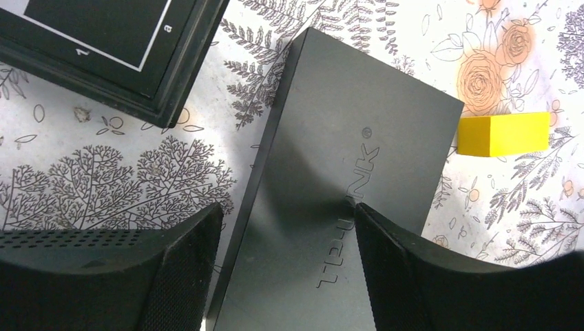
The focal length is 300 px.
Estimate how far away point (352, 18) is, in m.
0.164
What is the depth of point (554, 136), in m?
0.226
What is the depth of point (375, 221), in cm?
11.4
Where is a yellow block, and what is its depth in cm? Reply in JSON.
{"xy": [497, 134], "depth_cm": 17.6}
